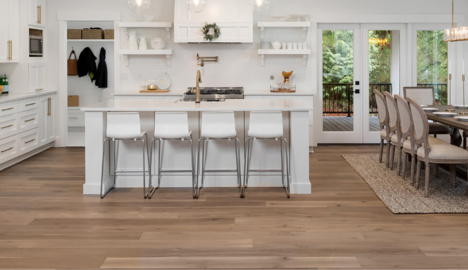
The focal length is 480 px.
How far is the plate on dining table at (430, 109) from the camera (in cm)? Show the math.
Edge pixels: (422, 109), (438, 109)
Actual span ≈ 18.2 cm
Apparent span = 438 - 422 = 16 px
Depth = focal length · actual span / apparent span = 480 · 18.2 / 16 = 546.0 cm
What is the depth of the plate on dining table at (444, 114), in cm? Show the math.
Edge pixels: (433, 113), (456, 113)
Actual span ≈ 25.0 cm
Apparent span = 456 - 433 = 23 px
Depth = focal length · actual span / apparent span = 480 · 25.0 / 23 = 521.7 cm
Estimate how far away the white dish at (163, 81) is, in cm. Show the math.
Edge pixels: (164, 72), (164, 90)
Actual span ≈ 26.8 cm
Apparent span = 90 - 72 = 18 px
Depth = focal length · actual span / apparent span = 480 · 26.8 / 18 = 714.7 cm
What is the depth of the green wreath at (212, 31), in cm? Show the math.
Edge pixels: (201, 30), (220, 30)
Actual span ≈ 28.4 cm
Apparent span = 220 - 201 = 19 px
Depth = focal length · actual span / apparent span = 480 · 28.4 / 19 = 717.5 cm
